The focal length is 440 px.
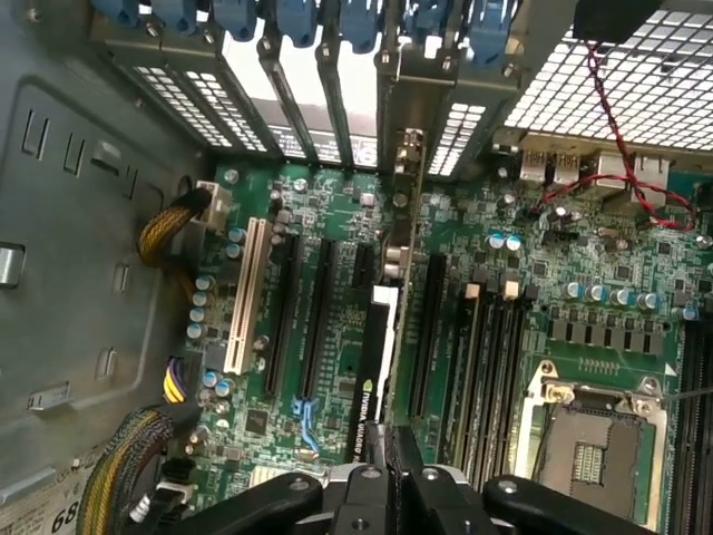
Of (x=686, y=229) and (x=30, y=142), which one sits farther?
(x=686, y=229)

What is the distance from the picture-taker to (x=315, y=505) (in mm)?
97

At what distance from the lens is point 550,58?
0.520 ft

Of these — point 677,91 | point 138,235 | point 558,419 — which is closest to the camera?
point 677,91

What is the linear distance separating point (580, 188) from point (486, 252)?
6.0cm

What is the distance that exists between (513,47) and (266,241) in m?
0.156

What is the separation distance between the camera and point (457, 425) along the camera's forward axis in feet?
0.779

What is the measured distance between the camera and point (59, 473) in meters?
0.173

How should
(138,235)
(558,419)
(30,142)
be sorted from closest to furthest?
(30,142) → (138,235) → (558,419)

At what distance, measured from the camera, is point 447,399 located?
241 mm

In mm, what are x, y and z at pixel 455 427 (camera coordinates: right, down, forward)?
(54, 84, 238)

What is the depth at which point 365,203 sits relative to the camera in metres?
0.251

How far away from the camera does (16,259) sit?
138 millimetres

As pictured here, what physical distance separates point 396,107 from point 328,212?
0.095 metres

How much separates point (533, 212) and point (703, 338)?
116mm

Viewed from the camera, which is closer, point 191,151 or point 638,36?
point 638,36

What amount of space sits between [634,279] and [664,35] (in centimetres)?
14.3

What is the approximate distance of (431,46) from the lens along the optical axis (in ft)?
0.472

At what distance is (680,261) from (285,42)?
23.6 centimetres

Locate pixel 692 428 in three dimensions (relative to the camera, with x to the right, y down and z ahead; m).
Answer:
(0.180, 0.084, 0.232)

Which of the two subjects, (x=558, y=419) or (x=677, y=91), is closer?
(x=677, y=91)

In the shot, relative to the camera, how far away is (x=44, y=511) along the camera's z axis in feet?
0.551

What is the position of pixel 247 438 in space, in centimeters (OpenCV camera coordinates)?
(-6.0, 9.3, 24.4)
